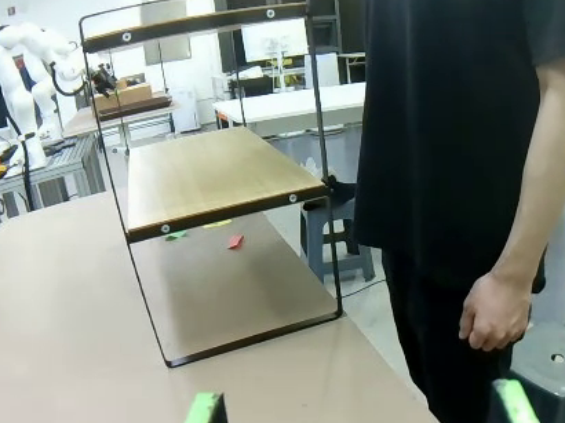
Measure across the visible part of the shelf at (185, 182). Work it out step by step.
Actual span ≈ 20.4 cm
Endpoints: (126, 196), (289, 158)
Span in the image = √((289 - 126)² + (196 - 158)²) = 167 px
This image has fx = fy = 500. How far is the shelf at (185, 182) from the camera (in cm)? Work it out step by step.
Distance from the camera = focal length × actual span / span in the image = 500 × 20.4 / 167 = 61.1 cm
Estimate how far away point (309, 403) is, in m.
0.45
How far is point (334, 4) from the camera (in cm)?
724.9
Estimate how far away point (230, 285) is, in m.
0.67
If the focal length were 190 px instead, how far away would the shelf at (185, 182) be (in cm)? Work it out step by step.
Distance from the camera = focal length × actual span / span in the image = 190 × 20.4 / 167 = 23.2 cm
